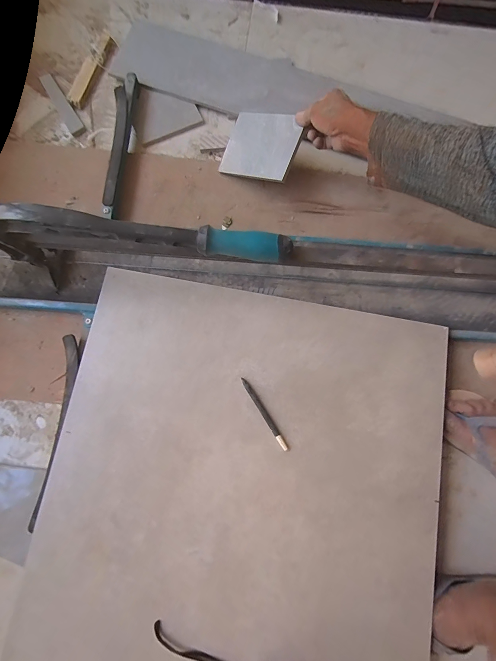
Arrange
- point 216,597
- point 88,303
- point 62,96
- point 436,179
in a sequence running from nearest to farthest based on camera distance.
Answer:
point 436,179 < point 216,597 < point 88,303 < point 62,96

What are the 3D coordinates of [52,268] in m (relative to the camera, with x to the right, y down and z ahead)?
(-0.331, -0.105, 0.508)

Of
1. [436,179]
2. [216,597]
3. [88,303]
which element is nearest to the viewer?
[436,179]

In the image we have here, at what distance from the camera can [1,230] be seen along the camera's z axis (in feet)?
1.30

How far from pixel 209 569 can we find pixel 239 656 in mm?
120

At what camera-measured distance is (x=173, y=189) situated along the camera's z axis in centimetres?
59.8

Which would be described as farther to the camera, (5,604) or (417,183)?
(5,604)

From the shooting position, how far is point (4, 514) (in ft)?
1.61

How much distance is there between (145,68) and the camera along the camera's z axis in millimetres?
645

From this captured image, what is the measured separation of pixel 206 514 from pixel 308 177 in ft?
2.10

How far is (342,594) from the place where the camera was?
42.7cm

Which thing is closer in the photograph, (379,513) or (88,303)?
(379,513)

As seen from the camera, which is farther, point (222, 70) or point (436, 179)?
point (222, 70)

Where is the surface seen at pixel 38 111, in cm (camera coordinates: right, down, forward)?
(-44.4, -46.6, 63.7)

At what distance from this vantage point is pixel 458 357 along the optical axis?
0.55 metres

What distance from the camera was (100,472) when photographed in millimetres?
458

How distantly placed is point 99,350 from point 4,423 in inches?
8.77

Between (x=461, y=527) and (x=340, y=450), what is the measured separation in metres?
0.26

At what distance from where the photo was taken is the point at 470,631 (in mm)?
431

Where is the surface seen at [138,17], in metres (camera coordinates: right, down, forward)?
(-0.252, -0.719, 0.688)

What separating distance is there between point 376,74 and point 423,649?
112.5 centimetres

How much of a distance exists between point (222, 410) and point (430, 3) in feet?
3.24

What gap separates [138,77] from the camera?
0.64m
